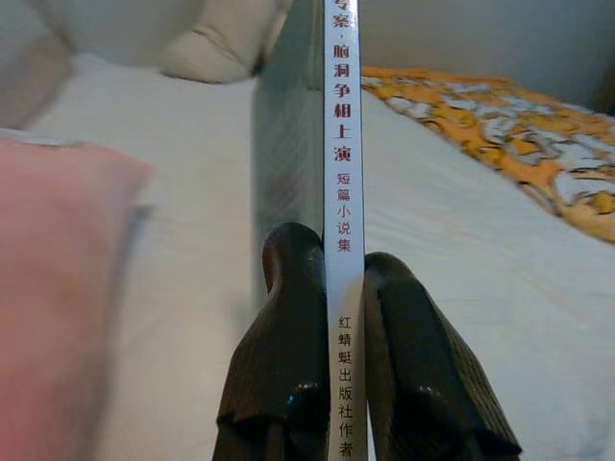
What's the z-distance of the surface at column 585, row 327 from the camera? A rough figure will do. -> around 40cm
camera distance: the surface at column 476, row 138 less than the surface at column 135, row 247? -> no
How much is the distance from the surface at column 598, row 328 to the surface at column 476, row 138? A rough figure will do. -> around 54cm
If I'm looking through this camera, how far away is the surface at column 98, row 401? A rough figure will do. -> around 27cm
